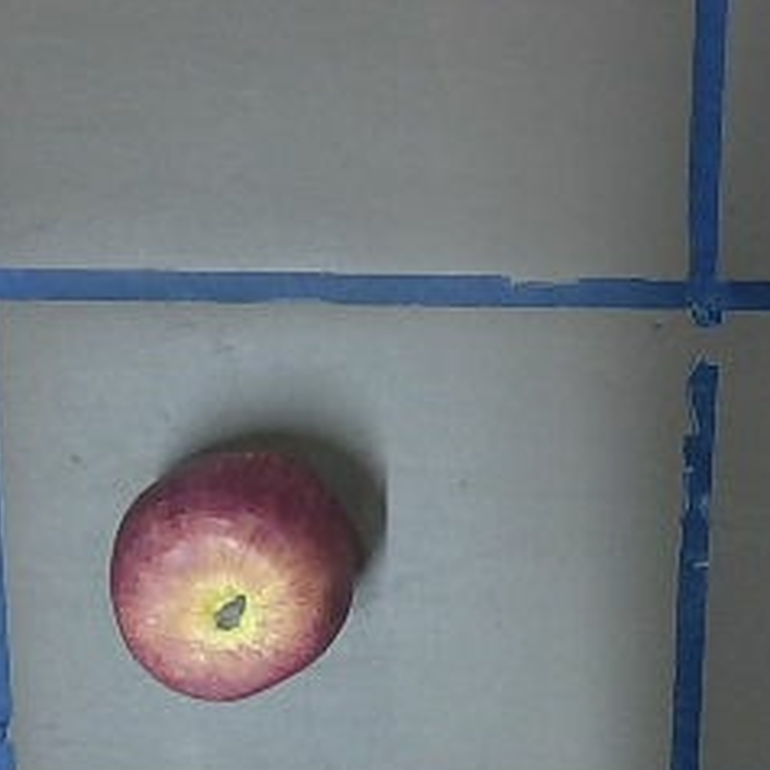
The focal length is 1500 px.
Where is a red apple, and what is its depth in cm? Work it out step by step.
Position in the image: (237, 545)
Opposite edges: (126, 644), (338, 503)
Span in the image = sqrt((338 - 126)^2 + (644 - 503)^2) = 255 px
Actual span: about 7.8 cm
Distance = focal length * actual span / span in the image = 1500 * 7.8 / 255 = 45.9 cm
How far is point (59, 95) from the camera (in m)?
0.47
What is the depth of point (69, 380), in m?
0.50
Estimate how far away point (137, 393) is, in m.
0.50
